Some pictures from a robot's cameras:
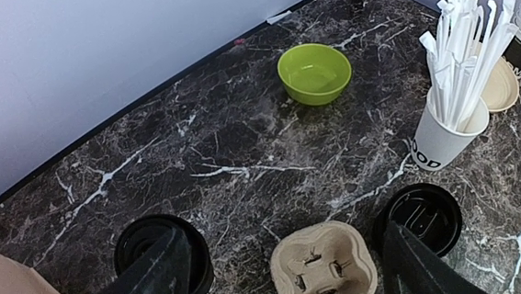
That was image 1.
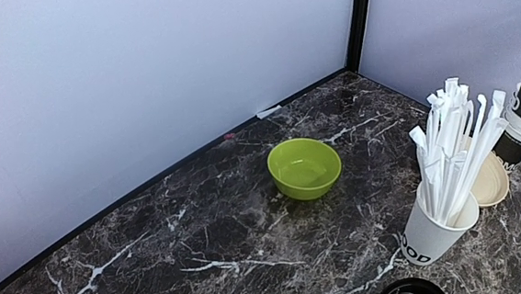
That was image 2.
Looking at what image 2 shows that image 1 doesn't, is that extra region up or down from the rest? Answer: Up.
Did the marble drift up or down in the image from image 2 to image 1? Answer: Up.
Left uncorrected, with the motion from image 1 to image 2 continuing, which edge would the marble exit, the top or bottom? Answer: Bottom.
